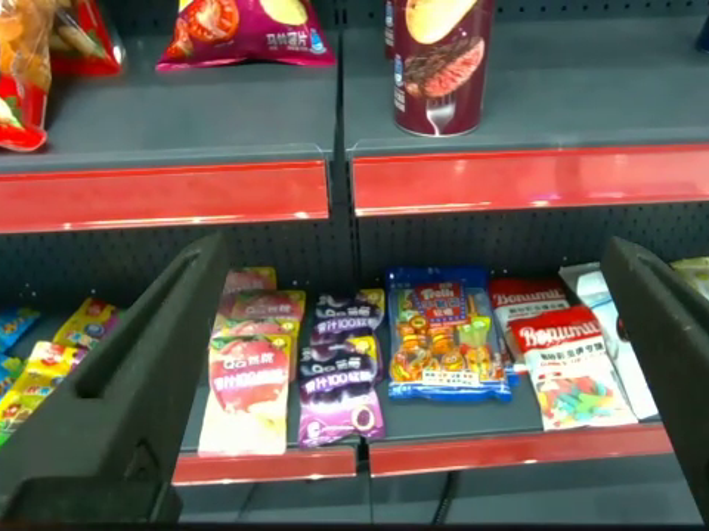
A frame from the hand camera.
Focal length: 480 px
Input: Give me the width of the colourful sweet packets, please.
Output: Approximately 15.4 centimeters
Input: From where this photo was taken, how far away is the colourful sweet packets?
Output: Approximately 69.0 centimeters
